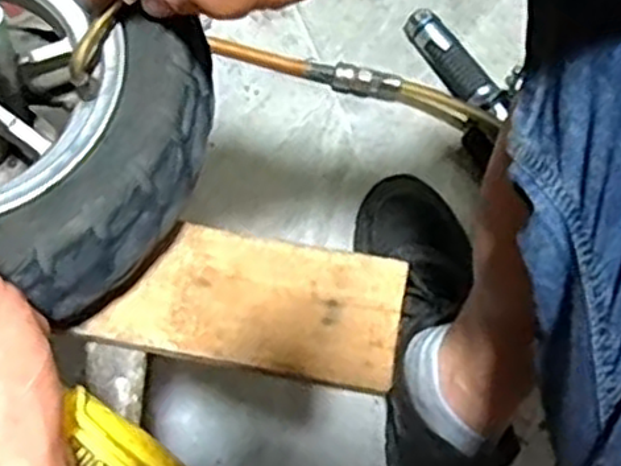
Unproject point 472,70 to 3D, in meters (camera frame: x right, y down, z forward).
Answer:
(0.159, -0.162, 0.861)

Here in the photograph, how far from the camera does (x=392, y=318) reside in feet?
1.468

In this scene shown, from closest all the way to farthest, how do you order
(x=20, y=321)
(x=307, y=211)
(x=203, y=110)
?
(x=20, y=321)
(x=203, y=110)
(x=307, y=211)

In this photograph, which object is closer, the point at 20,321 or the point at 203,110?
the point at 20,321

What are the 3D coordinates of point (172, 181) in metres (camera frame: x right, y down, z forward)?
(-0.063, -0.023, 0.380)

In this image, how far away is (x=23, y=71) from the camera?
16.06 inches

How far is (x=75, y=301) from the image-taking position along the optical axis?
0.369 m

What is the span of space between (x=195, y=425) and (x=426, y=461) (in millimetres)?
190

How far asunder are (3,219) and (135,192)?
5.7 cm

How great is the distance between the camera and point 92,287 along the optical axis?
1.213ft

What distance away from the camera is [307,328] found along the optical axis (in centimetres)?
44.1

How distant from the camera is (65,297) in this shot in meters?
0.362

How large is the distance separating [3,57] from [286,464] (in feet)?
1.565

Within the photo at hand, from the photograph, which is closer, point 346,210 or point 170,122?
point 170,122

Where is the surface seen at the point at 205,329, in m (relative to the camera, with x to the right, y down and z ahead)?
(-0.054, 0.048, 0.433)

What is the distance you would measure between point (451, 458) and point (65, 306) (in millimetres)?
415

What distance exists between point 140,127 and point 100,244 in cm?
5.5

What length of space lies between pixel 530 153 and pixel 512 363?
0.663 ft

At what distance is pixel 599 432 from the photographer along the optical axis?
425 millimetres

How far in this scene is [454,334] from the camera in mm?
648

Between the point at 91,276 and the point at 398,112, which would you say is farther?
the point at 398,112

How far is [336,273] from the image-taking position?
17.72 inches

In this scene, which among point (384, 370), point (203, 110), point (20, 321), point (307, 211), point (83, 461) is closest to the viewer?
point (20, 321)
